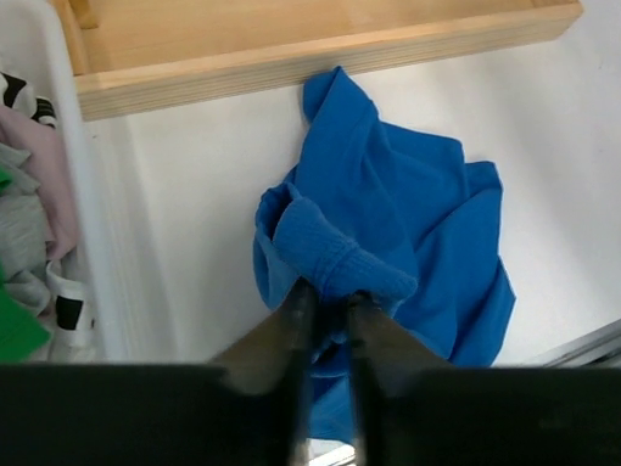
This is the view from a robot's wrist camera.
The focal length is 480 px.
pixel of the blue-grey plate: No blue-grey plate visible
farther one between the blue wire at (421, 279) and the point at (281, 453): No blue wire in this image
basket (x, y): (85, 172)
